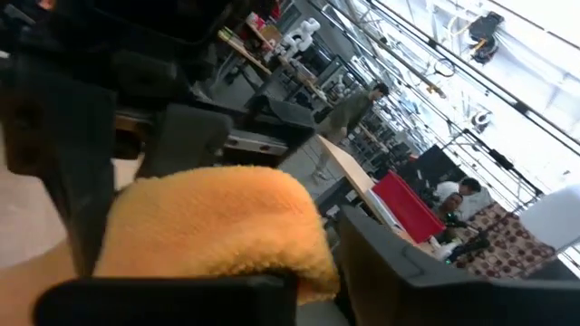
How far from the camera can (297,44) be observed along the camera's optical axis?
345.0 centimetres

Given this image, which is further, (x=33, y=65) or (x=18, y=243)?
(x=18, y=243)

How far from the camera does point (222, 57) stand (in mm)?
3577

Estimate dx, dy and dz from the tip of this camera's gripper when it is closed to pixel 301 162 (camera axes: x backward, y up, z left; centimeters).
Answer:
(-400.4, 3.6, -11.0)

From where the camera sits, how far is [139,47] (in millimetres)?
122

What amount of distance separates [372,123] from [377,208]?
3.397 metres

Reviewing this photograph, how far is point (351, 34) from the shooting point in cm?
505.5

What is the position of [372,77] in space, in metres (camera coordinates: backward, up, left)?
(-5.000, 1.476, -1.355)

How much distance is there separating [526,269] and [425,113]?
2.511 meters

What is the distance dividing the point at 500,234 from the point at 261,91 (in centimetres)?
330.7

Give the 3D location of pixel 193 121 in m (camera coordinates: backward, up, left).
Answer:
(-0.123, 0.018, 0.042)

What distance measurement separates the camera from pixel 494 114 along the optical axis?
4207mm

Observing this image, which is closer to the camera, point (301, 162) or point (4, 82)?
point (4, 82)

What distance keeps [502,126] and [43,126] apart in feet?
16.954

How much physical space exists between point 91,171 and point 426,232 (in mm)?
2194

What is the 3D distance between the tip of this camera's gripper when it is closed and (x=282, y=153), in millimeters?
78

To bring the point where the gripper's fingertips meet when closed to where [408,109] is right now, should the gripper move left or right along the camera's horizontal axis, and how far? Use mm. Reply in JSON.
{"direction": "right", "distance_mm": 1874}

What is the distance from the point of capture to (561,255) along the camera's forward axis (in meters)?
3.178

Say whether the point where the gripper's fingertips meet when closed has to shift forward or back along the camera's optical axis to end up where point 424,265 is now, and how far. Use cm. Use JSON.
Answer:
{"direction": "back", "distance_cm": 4.6}

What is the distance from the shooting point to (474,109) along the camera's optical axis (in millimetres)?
4355

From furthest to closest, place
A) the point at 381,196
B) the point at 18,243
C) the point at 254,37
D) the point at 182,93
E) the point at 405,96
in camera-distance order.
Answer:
the point at 405,96
the point at 254,37
the point at 381,196
the point at 18,243
the point at 182,93

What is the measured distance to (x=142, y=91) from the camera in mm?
129

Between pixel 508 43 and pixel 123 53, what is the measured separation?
4761 millimetres

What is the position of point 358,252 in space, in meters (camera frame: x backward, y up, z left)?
(-0.081, -0.025, -0.018)

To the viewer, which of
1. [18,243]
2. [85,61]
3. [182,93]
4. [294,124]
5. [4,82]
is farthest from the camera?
[18,243]

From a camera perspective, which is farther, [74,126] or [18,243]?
[18,243]

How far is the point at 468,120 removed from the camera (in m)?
4.387
